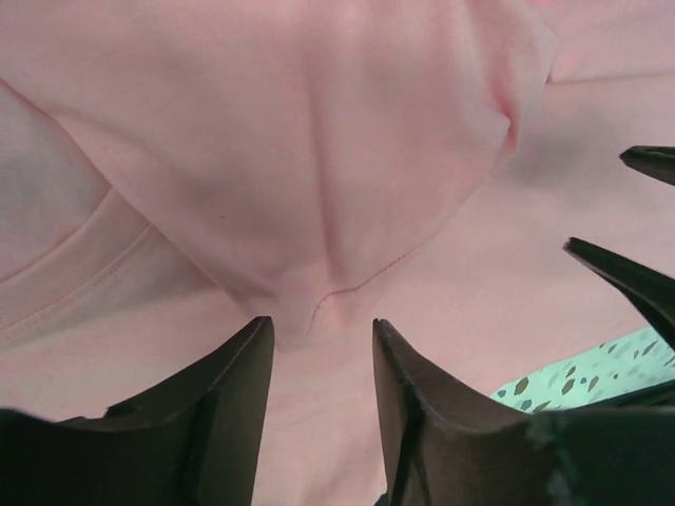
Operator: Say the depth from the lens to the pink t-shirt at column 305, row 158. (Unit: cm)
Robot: 15
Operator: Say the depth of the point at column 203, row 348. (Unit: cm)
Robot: 18
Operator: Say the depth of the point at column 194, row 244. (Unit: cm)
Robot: 15
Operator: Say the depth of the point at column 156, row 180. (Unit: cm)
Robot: 13
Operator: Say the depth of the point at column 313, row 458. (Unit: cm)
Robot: 25
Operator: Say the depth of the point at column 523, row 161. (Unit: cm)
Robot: 20
